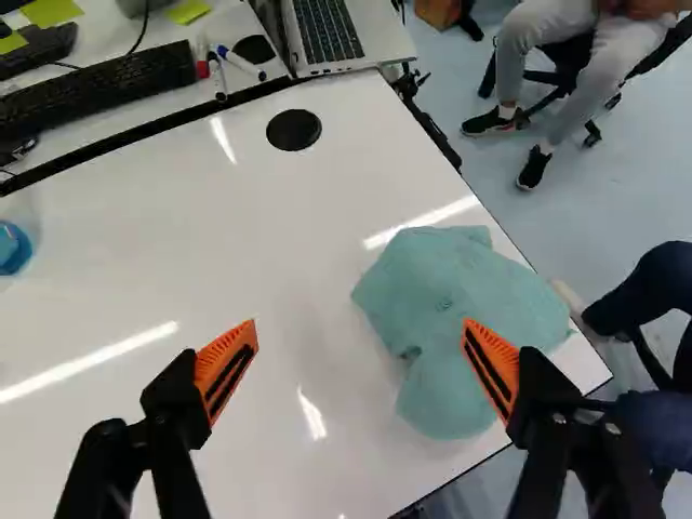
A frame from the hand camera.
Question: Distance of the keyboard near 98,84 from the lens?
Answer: About 0.422 m.

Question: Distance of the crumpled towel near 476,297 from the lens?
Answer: About 0.253 m.

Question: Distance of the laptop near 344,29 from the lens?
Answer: About 0.479 m.

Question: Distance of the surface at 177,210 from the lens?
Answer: About 0.367 m.

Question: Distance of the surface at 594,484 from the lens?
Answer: About 0.094 m.

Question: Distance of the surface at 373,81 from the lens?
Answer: About 0.454 m.

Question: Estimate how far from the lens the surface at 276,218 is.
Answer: 0.358 m, roughly.

